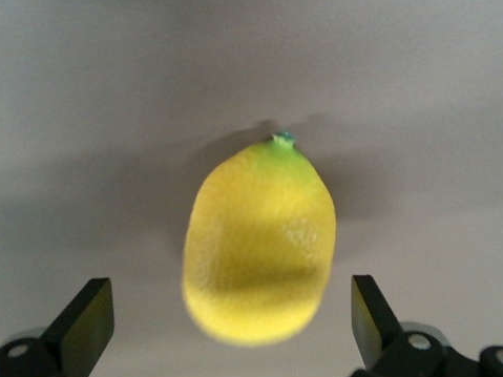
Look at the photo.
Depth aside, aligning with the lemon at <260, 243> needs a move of 11 mm right and 22 mm up.
